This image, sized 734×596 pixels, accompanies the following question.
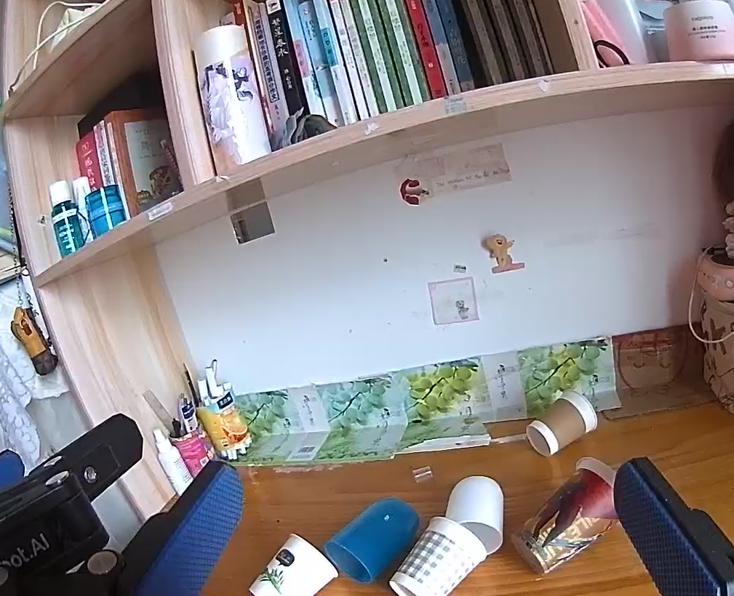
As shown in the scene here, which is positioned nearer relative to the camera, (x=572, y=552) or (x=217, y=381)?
(x=572, y=552)

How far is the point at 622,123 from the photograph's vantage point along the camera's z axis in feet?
1.737

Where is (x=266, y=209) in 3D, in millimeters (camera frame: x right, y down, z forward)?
(-171, -149, 736)

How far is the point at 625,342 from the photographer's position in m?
0.611

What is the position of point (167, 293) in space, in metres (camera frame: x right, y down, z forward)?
(-0.405, -0.015, 0.845)

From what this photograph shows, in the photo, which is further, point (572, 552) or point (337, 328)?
point (337, 328)

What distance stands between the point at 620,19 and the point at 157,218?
1.650 ft

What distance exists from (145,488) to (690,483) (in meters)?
0.831

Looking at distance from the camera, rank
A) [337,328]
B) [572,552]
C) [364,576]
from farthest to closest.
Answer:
[337,328] → [364,576] → [572,552]

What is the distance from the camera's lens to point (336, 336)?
2.503 ft

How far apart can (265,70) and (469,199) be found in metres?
0.340

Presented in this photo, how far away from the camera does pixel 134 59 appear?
542 mm

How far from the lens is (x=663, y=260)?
56.2 centimetres

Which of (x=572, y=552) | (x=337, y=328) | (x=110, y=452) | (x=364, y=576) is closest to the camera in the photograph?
(x=110, y=452)

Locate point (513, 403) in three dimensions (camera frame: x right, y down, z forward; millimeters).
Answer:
(241, 174, 697)

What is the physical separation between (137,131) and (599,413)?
2.854ft

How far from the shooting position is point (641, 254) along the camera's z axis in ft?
1.878

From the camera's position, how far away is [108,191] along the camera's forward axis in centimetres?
60.1

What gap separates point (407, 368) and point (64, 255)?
23.91 inches

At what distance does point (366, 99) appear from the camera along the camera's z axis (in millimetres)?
489

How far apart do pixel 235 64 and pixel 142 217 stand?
0.633 ft

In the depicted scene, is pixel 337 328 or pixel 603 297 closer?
pixel 603 297

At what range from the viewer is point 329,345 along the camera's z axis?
0.771 meters
